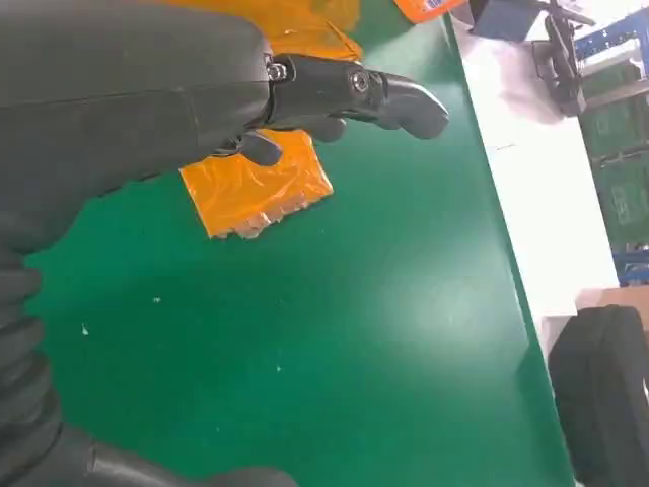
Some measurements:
Tell me the distance between the camera and point 191,467. (Unit: meters)
0.257
Which is nearer to us in this shot, point 610,28 or point 102,207?
point 102,207
Depth-wise, which is further back, point 169,180 or point 299,142?
point 299,142
Tell me which of point 89,417 and point 600,389 sits nearer to the lens.
point 89,417
Judging from the image, how far is point 89,417 from point 600,389, in meters?
0.640
